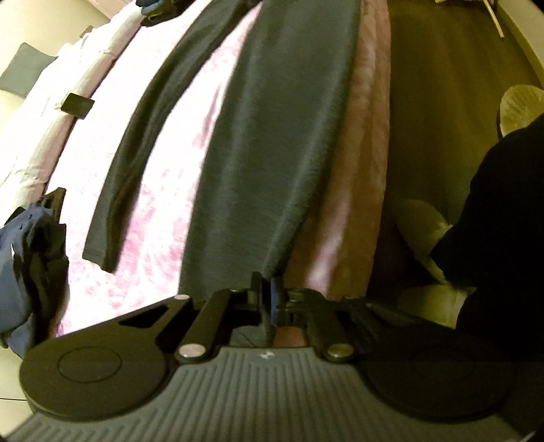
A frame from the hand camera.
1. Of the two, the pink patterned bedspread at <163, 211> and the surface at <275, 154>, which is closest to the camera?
The surface at <275, 154>
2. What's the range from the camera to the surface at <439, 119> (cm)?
Around 72.0 cm
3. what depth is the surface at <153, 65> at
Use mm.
Around 498 mm
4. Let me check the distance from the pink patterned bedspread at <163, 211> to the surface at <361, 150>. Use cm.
Around 21.3 cm
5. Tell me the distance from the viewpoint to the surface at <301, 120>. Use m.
Around 0.204 m
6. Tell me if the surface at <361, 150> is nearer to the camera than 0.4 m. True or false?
True
